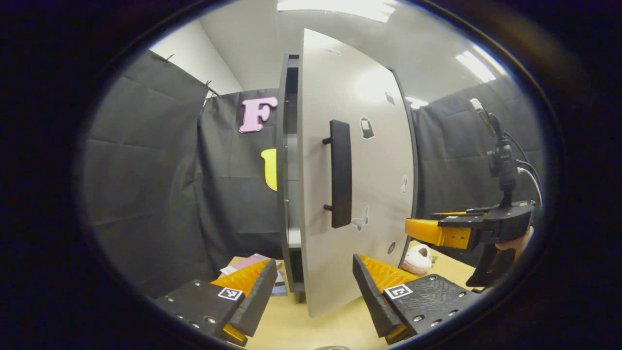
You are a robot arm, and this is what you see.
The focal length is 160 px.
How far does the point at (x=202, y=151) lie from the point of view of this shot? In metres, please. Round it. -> 0.57 m.
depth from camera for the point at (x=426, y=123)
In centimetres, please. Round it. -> 78 cm.
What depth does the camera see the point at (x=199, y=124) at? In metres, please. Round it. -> 0.57 m.
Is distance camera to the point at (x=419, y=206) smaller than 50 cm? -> No.
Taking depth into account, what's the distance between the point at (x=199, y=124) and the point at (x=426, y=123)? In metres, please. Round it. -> 1.35 m.
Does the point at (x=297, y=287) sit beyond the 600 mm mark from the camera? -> No.
